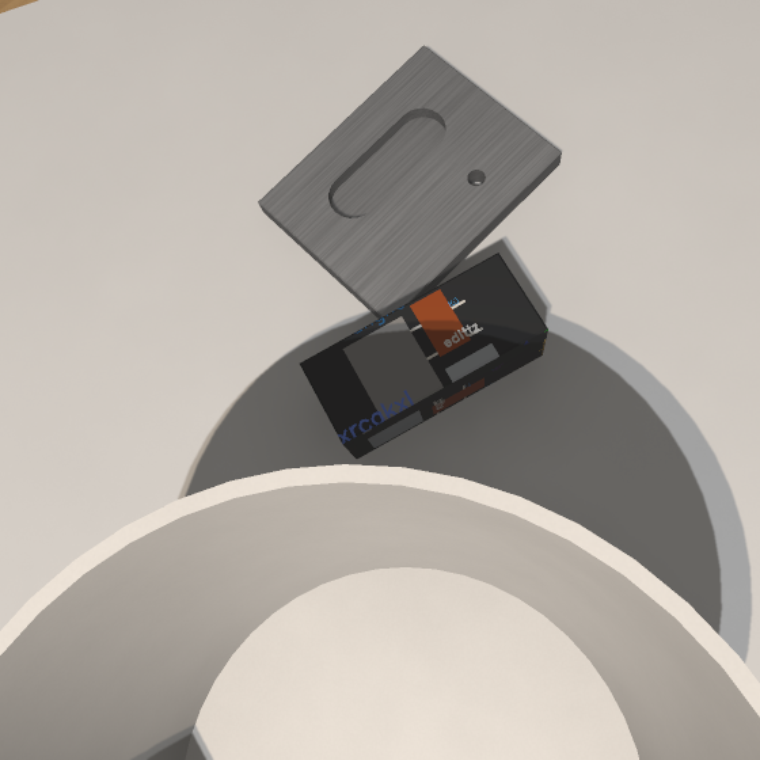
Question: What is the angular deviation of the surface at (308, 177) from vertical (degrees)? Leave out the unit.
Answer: 90

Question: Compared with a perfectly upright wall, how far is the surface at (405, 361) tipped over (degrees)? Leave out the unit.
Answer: 90

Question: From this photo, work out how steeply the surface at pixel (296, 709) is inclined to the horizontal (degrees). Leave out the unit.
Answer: 0

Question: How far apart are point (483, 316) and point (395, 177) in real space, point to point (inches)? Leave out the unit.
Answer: 3.2

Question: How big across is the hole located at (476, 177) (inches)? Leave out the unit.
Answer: 0.3

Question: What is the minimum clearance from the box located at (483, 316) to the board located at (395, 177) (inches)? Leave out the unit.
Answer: 0.2

